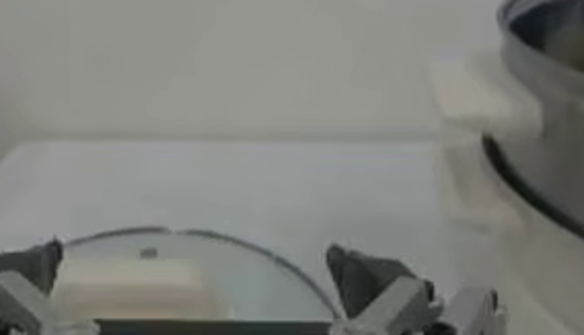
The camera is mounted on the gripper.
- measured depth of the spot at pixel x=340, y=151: 0.722 m
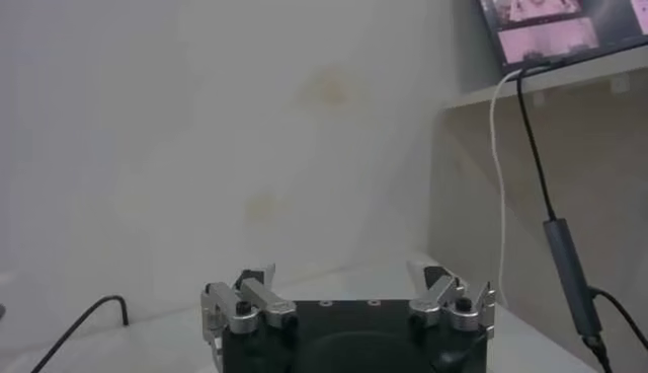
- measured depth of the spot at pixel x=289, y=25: 0.562 m
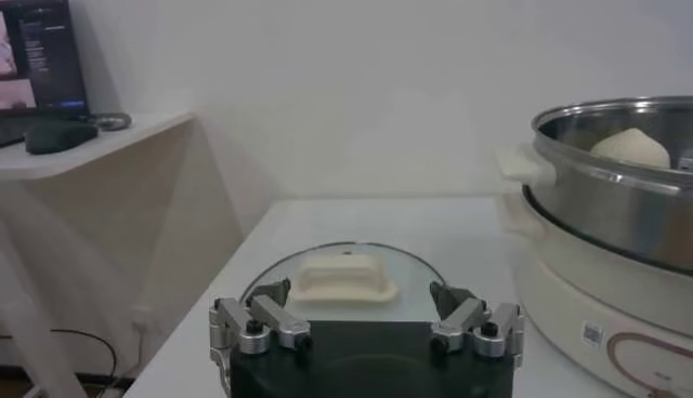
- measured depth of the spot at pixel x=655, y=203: 0.239 m
